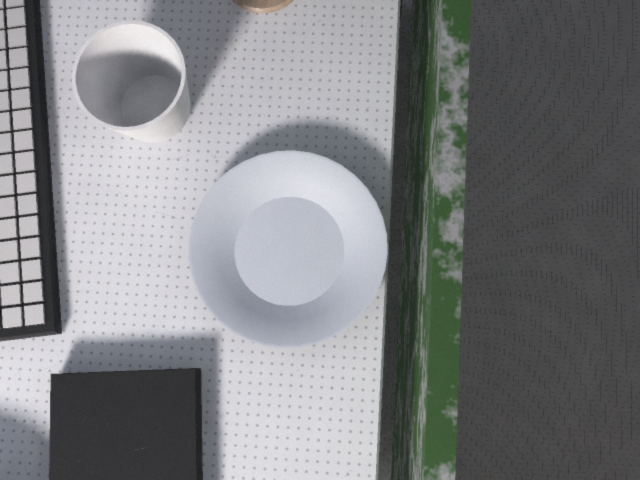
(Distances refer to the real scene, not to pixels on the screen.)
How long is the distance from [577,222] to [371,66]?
2.518 feet

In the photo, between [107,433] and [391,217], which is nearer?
[107,433]

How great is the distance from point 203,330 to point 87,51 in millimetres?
246

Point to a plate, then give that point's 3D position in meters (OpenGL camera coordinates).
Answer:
[287, 249], at (-0.028, -0.008, -0.729)

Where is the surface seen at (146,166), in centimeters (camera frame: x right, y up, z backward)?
(-15.2, 6.4, -75.3)

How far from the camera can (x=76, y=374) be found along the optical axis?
70.4cm

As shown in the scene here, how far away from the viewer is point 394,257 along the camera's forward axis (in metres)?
1.421

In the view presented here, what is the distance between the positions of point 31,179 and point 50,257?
2.75 inches

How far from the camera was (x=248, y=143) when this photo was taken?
0.750m

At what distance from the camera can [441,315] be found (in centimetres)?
57.2

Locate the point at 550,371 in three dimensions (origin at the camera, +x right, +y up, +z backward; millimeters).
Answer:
(368, -210, -1376)

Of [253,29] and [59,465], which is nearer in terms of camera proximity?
[59,465]

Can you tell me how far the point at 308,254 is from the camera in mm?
727

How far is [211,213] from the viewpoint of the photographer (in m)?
0.725

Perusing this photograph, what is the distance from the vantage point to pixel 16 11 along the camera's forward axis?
0.765 m

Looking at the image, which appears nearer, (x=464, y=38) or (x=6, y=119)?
(x=464, y=38)

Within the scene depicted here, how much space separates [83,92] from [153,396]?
0.823 ft

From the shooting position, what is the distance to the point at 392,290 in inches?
55.60
